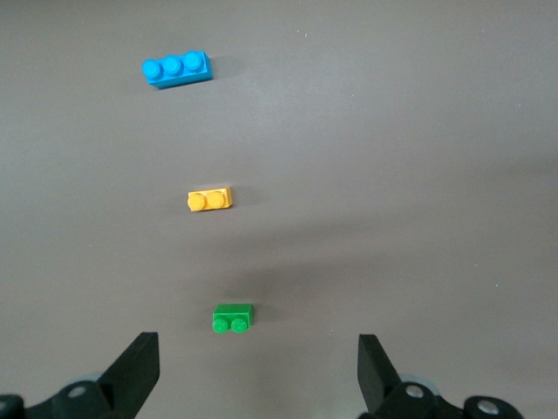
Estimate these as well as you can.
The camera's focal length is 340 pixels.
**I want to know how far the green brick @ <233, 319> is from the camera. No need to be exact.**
575 millimeters

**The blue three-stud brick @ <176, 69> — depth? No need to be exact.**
502 millimeters

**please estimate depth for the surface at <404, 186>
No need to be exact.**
568 millimeters

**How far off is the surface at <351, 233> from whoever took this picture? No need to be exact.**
584 millimeters

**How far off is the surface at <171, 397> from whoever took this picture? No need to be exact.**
650 millimeters

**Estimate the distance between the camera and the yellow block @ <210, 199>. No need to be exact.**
537 millimeters

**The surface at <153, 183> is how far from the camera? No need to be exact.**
577 millimeters

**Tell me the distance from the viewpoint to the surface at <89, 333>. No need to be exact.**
630 millimeters

